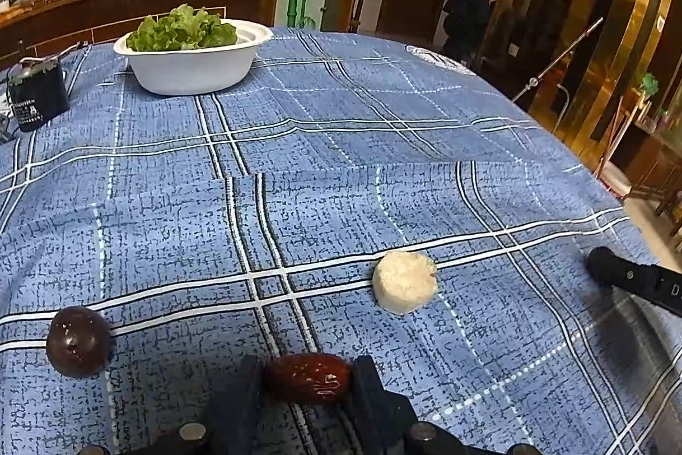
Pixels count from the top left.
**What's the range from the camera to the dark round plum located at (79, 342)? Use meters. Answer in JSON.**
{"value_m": 0.103}

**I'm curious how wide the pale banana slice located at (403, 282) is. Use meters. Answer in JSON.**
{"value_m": 0.030}

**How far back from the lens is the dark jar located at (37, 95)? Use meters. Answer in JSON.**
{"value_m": 0.201}

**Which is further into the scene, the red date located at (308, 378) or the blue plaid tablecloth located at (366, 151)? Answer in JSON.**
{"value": "blue plaid tablecloth"}

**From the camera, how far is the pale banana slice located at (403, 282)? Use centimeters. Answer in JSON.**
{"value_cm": 14.5}

